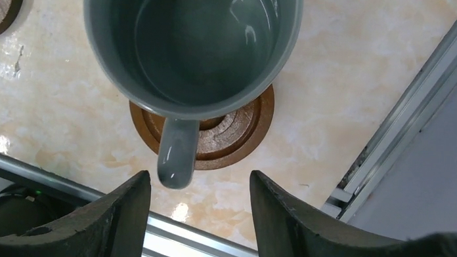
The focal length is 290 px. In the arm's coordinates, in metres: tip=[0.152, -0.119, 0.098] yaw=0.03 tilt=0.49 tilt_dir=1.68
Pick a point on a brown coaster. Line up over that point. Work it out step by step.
Brown coaster: at (238, 132)
Where the gripper would land: (206, 124)
Offset right in the image: about 0.025 m
Offset up in the image: about -0.005 m
Image right, in the arm's axes = (cos(yaw), sin(yaw)) = (cos(0.03), sin(0.03)) = (1.000, 0.030)
Image up, in the arm's axes = (-sin(yaw), cos(yaw)) = (-0.030, 1.000)
Move = offset right * image right + offset up * image up = 0.025 * (1.000, 0.030) + (-0.005) * (-0.030, 1.000) = (0.025, -0.004) m
Goal = tip + move = (0.152, -0.119) + (0.025, -0.004) = (0.177, -0.123) m
Length of the move = sqrt(0.025^2 + (-0.004)^2) = 0.025 m
Already lined up (within 0.02 m)? 0.025 >= 0.02, so no
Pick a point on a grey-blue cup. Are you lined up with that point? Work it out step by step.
Grey-blue cup: at (192, 40)
Where the gripper would land: (206, 124)
Offset right in the image: about -0.010 m
Offset up in the image: about 0.063 m
Image right, in the arm's axes = (cos(yaw), sin(yaw)) = (cos(0.03), sin(0.03)) = (1.000, 0.030)
Image up, in the arm's axes = (-sin(yaw), cos(yaw)) = (-0.030, 1.000)
Move = offset right * image right + offset up * image up = -0.010 * (1.000, 0.030) + 0.063 * (-0.030, 1.000) = (-0.012, 0.063) m
Goal = tip + move = (0.152, -0.119) + (-0.012, 0.063) = (0.140, -0.056) m
Length of the move = sqrt((-0.012)^2 + 0.063^2) = 0.064 m
Lined up (within 0.02 m)? 0.064 >= 0.02, so no
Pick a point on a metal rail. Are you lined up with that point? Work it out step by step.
Metal rail: at (205, 240)
Where the gripper would land: (206, 124)
Offset right in the image: about 0.000 m
Offset up in the image: about -0.124 m
Image right, in the arm's axes = (cos(yaw), sin(yaw)) = (cos(0.03), sin(0.03)) = (1.000, 0.030)
Image up, in the arm's axes = (-sin(yaw), cos(yaw)) = (-0.030, 1.000)
Move = offset right * image right + offset up * image up = 0.000 * (1.000, 0.030) + (-0.124) * (-0.030, 1.000) = (0.004, -0.124) m
Goal = tip + move = (0.152, -0.119) + (0.004, -0.124) = (0.156, -0.243) m
Length of the move = sqrt(0.004^2 + (-0.124)^2) = 0.124 m
Lined up (within 0.02 m)? 0.124 >= 0.02, so no
